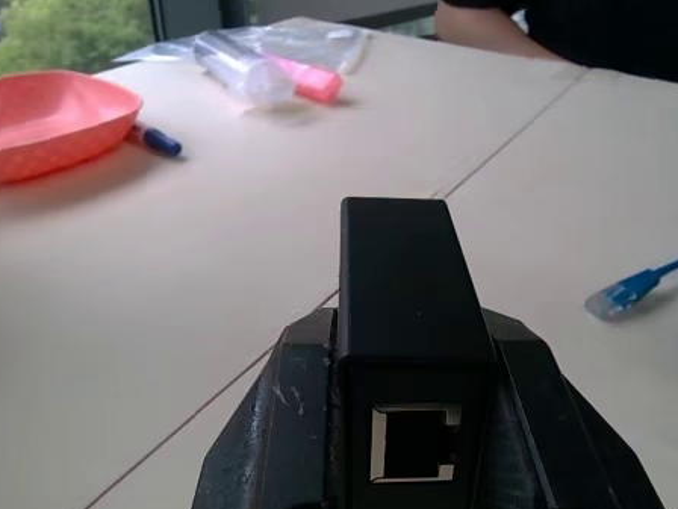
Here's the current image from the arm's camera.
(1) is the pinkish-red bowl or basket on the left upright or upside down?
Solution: it's sitting upright, with its open side facing up.
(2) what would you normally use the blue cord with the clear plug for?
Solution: connecting devices to a wired network
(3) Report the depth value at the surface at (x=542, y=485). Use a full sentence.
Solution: Measured from the camera, the surface at (x=542, y=485) is 2.3 in away.
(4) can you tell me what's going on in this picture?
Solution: a dark gripper is holding a black box with a square port over a pale table. around it are a pinkish-red basket, a pen, a clear plastic container, something pink, a plastic bag and the end of a blue cable. someone in dark clothing is at the far side, and there's greenery outside the window.
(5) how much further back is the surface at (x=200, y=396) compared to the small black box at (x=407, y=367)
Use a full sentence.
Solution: Along the optical axis, the surface at (x=200, y=396) is offset behind the small black box at (x=407, y=367) by 6.1 in.
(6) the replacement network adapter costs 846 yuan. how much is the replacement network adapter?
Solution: 846 yuan
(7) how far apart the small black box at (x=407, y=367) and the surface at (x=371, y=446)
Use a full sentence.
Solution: Taking depth into account, the small black box at (x=407, y=367) and the surface at (x=371, y=446) are 0.5 in apart.
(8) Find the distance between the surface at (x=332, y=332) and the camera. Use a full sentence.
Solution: Judging by eye, the surface at (x=332, y=332) is 3.1 in from the camera.
